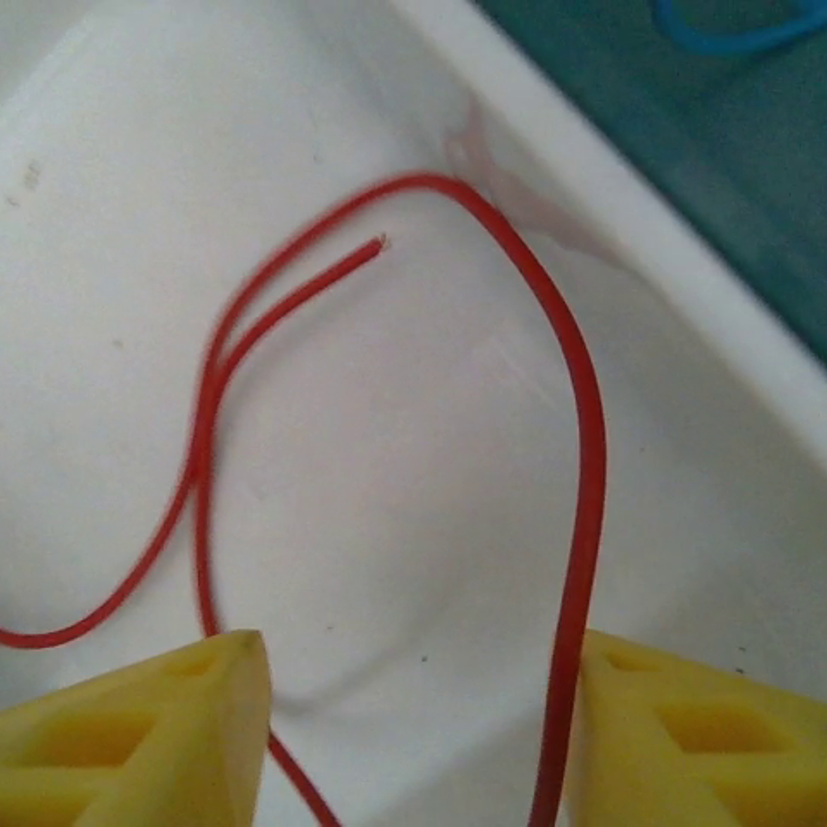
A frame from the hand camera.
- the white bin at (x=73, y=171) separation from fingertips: 13.3cm
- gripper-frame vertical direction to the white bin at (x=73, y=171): Up
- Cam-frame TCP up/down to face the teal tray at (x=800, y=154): Up
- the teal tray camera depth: 11.4cm
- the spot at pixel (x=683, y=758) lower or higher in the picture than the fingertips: Lower
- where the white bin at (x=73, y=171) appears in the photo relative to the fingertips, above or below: Above
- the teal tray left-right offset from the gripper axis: Right by 6.6cm
